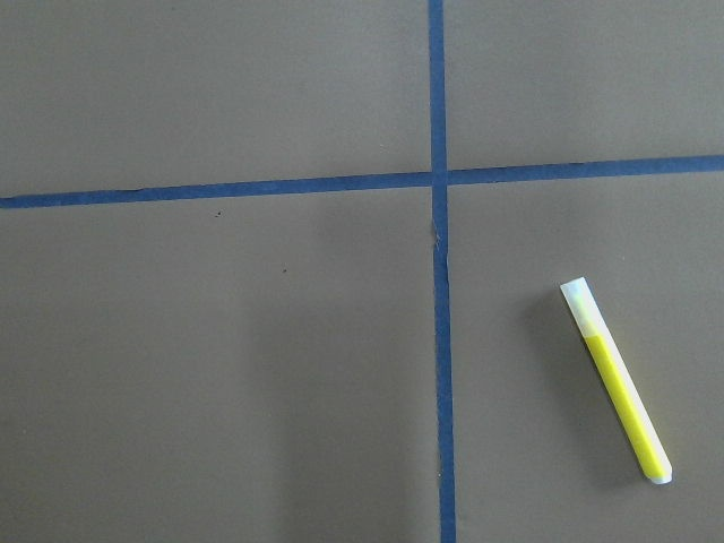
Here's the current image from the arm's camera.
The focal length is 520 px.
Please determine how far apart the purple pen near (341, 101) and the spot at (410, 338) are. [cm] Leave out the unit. Not visible
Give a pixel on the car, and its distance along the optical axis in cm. Not in view
